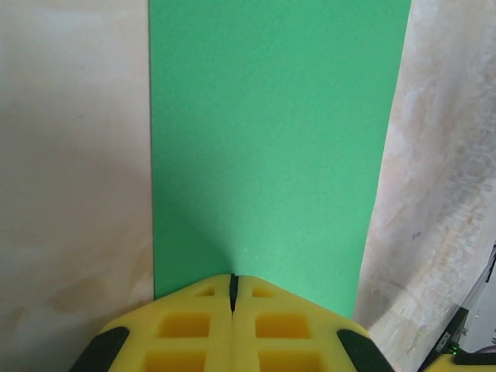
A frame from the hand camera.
Q1. How far are the pincers' tips from the green paper @ <275, 58>?
A1. Approximately 6.3 cm.

